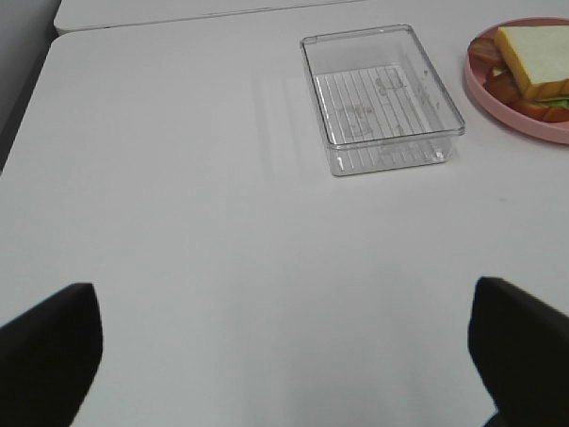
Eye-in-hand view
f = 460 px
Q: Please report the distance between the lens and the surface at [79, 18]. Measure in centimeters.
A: 68.7 cm
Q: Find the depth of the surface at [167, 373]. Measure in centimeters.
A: 36.1 cm
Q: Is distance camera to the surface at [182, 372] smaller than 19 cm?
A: No
